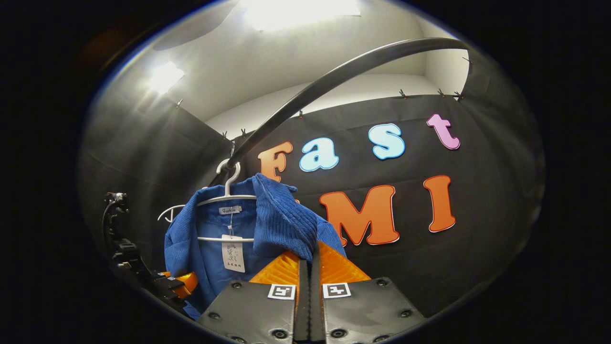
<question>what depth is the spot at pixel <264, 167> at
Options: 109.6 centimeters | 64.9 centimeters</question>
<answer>109.6 centimeters</answer>
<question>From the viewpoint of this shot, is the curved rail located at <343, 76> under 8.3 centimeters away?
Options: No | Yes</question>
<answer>No</answer>
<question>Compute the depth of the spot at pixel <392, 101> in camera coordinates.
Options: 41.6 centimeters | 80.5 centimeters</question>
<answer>80.5 centimeters</answer>
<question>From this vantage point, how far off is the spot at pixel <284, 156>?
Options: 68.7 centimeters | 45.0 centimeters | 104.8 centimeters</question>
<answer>104.8 centimeters</answer>
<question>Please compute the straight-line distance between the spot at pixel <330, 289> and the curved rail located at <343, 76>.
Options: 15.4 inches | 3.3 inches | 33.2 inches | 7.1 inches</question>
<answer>7.1 inches</answer>
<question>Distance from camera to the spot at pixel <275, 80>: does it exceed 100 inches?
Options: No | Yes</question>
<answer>No</answer>
